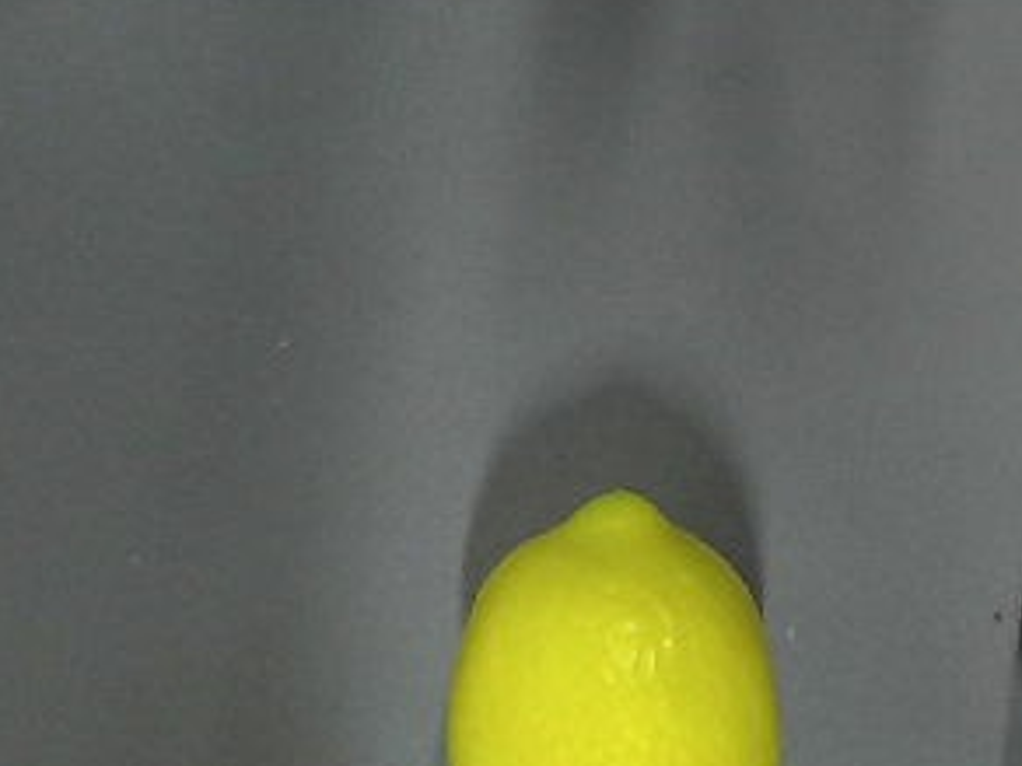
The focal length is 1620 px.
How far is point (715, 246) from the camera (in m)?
0.354
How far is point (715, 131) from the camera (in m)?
0.355
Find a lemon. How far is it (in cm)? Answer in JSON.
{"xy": [610, 690], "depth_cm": 28.9}
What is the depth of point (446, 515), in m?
0.348
